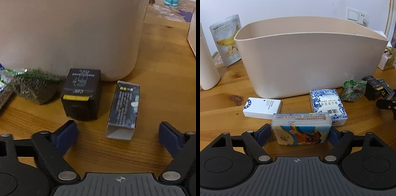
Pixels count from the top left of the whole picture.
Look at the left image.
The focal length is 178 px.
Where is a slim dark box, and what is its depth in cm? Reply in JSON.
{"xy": [123, 110], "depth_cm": 15.4}
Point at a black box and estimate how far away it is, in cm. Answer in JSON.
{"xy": [81, 94], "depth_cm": 15.3}
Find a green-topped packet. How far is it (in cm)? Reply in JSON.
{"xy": [34, 86], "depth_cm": 15.9}
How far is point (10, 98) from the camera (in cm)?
18.6
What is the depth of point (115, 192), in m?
0.050
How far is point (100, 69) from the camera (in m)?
0.178
